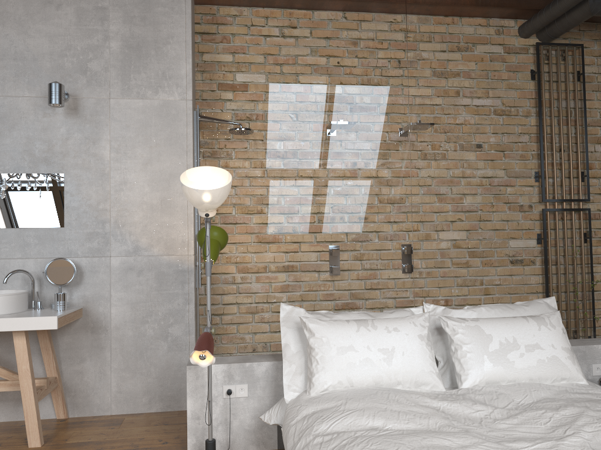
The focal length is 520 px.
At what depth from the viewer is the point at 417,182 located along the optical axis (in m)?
3.35

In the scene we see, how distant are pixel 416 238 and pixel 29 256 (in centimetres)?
263

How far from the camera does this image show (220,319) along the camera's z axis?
3.14m

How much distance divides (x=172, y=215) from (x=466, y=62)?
2.28m

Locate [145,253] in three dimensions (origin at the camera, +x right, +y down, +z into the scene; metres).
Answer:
(-1.10, 0.20, 3.70)

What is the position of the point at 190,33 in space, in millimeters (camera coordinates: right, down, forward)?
(-674, -1173, 3186)

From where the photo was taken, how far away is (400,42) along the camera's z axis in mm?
3378

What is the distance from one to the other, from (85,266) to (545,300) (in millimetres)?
3053

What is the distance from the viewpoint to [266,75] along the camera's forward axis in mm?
3242

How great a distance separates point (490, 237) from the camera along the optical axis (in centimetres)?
341

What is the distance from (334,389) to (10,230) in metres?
2.51

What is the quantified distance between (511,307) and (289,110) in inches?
71.1

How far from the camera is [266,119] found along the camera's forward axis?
323cm

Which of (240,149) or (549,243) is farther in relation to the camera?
(549,243)

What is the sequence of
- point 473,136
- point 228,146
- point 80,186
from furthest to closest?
point 80,186 > point 473,136 > point 228,146

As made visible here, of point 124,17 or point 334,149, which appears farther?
point 124,17

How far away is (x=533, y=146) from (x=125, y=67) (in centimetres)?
289

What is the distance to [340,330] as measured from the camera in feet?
8.85

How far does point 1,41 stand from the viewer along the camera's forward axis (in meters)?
3.63

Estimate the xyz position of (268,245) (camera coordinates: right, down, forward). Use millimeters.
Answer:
(-197, 128, 3198)

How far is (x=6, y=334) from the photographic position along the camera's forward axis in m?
3.55

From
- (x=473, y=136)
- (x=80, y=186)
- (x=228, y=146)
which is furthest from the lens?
(x=80, y=186)
